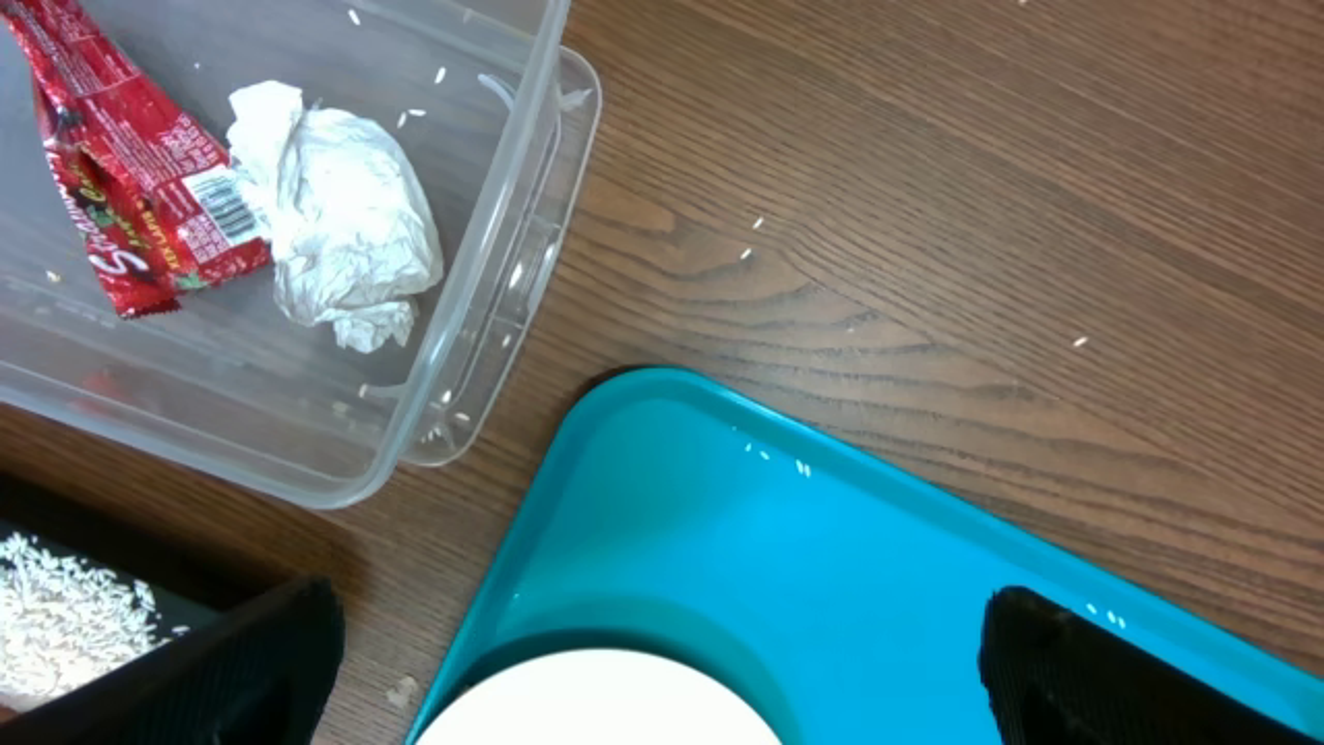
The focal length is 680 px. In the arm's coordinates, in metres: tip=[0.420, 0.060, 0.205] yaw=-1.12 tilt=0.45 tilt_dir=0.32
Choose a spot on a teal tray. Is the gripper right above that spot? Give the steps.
Teal tray: at (725, 545)
Going straight down, the gripper lands at: (632, 443)
Gap right in the image: about 0.042 m
Gap up in the image: about -0.046 m
Image right, in the arm's axes = (cos(yaw), sin(yaw)) = (cos(-1.12), sin(-1.12)) = (0.436, -0.900)
Image up, in the arm's axes = (-sin(yaw), cos(yaw)) = (0.900, 0.436)
Move = gap right * image right + gap up * image up = 0.042 * (0.436, -0.900) + (-0.046) * (0.900, 0.436) = (-0.023, -0.058) m
Target = tip + move = (0.420, 0.060) + (-0.023, -0.058) = (0.397, 0.002) m
Length of the move = sqrt((-0.023)^2 + (-0.058)^2) = 0.062 m
Lined up (within 0.02 m)? 0.062 >= 0.02, so no
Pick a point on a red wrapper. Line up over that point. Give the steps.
Red wrapper: at (139, 166)
Going straight down, the gripper lands at: (632, 443)
Gap right in the image: about -0.180 m
Gap up in the image: about 0.105 m
Image right, in the arm's axes = (cos(yaw), sin(yaw)) = (cos(-1.12), sin(-1.12)) = (0.436, -0.900)
Image up, in the arm's axes = (-sin(yaw), cos(yaw)) = (0.900, 0.436)
Move = gap right * image right + gap up * image up = -0.180 * (0.436, -0.900) + 0.105 * (0.900, 0.436) = (0.016, 0.208) m
Target = tip + move = (0.420, 0.060) + (0.016, 0.208) = (0.436, 0.268) m
Length of the move = sqrt(0.016^2 + 0.208^2) = 0.209 m
Already lined up (within 0.02 m)? 0.209 >= 0.02, so no
